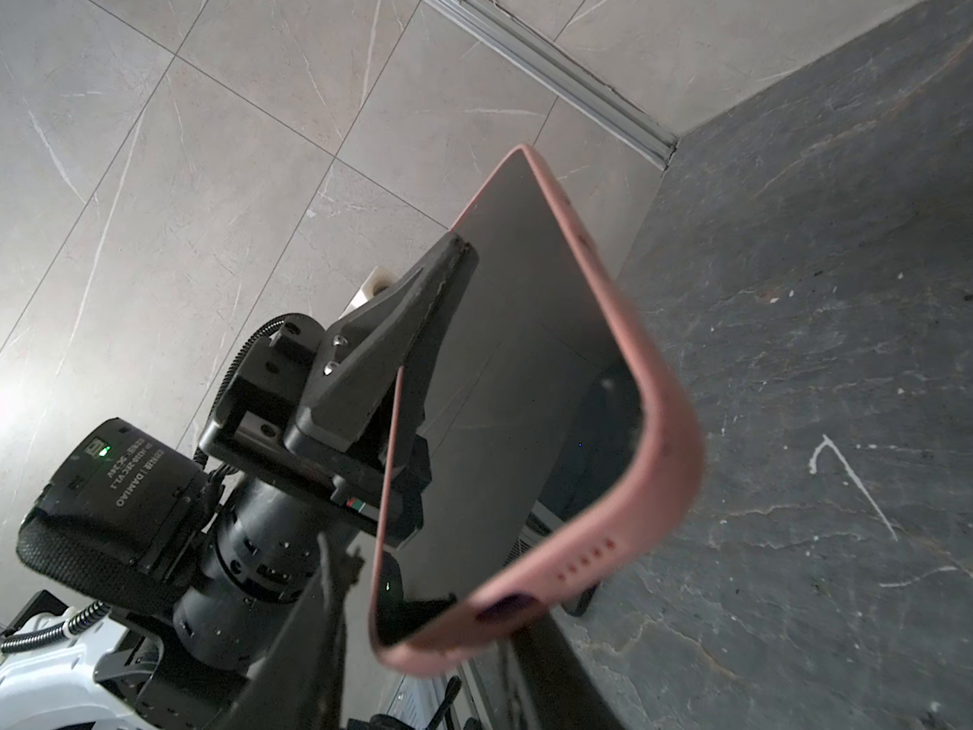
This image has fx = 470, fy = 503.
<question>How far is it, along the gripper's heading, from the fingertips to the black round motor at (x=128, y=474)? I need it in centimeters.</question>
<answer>8.6 centimetres</answer>
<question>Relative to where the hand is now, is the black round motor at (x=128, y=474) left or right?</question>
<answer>left</answer>
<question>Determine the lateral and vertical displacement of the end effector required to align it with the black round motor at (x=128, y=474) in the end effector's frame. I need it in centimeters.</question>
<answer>12.0 centimetres left / 5.6 centimetres down</answer>
